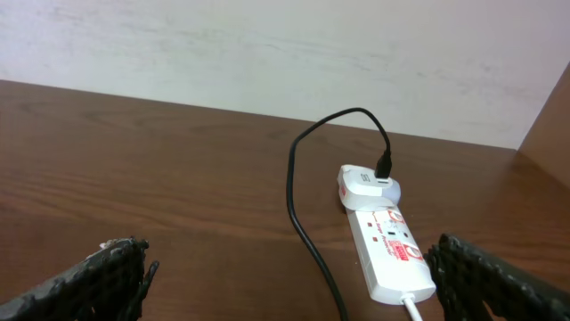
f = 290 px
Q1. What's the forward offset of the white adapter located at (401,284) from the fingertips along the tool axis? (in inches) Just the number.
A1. 4.7

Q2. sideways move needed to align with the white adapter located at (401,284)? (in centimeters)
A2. right 10.7

